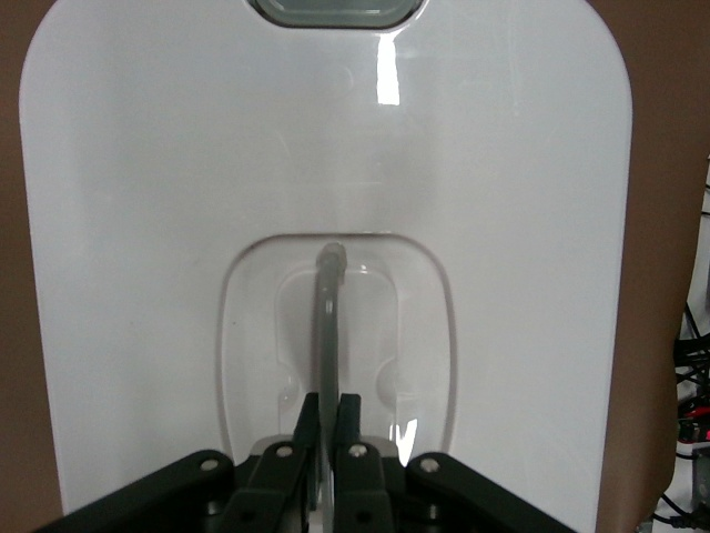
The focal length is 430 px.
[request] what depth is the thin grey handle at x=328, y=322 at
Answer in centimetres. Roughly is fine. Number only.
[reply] 15
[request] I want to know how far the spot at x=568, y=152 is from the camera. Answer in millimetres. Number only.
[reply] 159
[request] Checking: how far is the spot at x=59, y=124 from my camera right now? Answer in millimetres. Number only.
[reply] 146
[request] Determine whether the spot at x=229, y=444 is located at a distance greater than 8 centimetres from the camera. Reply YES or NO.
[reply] YES
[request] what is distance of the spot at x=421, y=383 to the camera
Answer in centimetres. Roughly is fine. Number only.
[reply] 17
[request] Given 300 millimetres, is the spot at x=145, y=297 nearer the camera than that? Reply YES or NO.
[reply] YES
